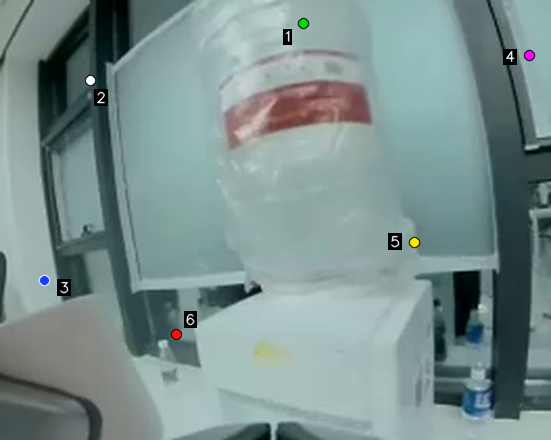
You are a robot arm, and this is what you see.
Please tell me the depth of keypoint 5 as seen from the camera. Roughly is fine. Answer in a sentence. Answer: The distance from the camera to keypoint 5 is 41cm.
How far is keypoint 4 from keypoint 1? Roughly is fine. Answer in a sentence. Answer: The Euclidean distance from keypoint 4 to keypoint 1 measures 70cm.
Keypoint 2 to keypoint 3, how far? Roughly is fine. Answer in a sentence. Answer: The real-world distance between keypoint 2 and keypoint 3 is approximately 138cm.
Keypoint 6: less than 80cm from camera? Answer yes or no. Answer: no
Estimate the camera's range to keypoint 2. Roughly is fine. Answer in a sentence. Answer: From the lens, keypoint 2 is about 154cm away.
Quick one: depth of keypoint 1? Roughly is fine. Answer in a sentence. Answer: Keypoint 1 appears at a camera distance of 38cm.
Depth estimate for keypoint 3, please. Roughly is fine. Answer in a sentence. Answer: The camera's distance to keypoint 3 comes out to 190cm.
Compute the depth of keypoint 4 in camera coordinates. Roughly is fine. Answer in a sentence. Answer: Looking through the camera, keypoint 4 is about 66cm away.
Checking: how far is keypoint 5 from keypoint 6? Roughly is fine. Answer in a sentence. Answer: Between keypoint 5 and keypoint 6, the distance is 143cm.
